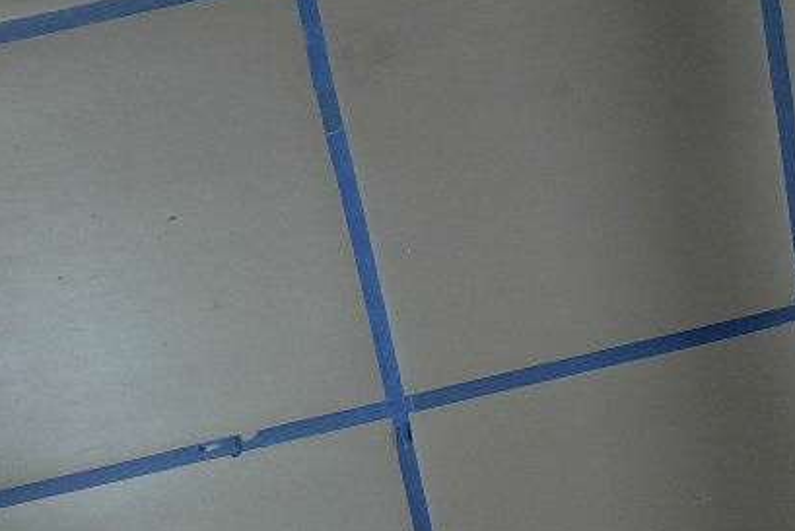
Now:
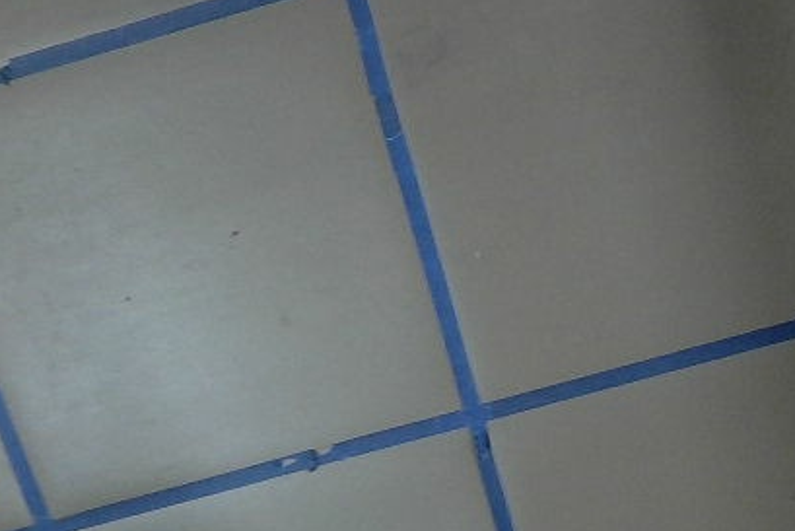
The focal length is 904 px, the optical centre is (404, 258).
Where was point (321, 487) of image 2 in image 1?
[243, 472]
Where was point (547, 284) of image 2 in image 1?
[474, 283]
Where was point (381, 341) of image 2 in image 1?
[312, 331]
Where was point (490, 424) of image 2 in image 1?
[412, 416]
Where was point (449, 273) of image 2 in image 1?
[381, 267]
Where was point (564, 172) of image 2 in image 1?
[496, 175]
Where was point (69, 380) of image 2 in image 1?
out of view
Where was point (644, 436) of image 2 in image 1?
[559, 433]
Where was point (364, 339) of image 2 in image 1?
[295, 328]
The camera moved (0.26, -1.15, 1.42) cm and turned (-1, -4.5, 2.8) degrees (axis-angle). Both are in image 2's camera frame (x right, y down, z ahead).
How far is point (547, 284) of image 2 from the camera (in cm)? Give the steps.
In image 1: (474, 283)
Lens distortion: small
Corrected for the turn = (474, 283) rotated by (1, 4.5, -2.8) degrees = (547, 262)
Parallax in y = 262 − 284 = -22 px
Pixels from centre = 262 − 258 = 4 px
Depth = (focal length × move down − pixels from centre × move ahead) ÷ parallax = (904 × (-1.15) − 4 × 1.42) ÷ (-22) = (-1039.6 − 5.68) ÷ (-22) = -1045.28 ÷ (-22) = 47.5 cm
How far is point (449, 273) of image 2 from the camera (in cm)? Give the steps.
In image 1: (381, 267)
Lens distortion: small
Corrected for the turn = (381, 267) rotated by (1, 4.5, -2.8) degrees = (452, 251)
Parallax in y = 251 − 273 = -22 px
Pixels from centre = 251 − 258 = -7 px
Depth = (focal length × move down − pixels from centre × move ahead) ÷ parallax = (904 × (-1.15) − (-7) × 1.42) ÷ (-22) = (-1039.6 − (-9.94)) ÷ (-22) = -1029.66 ÷ (-22) = 46.8 cm
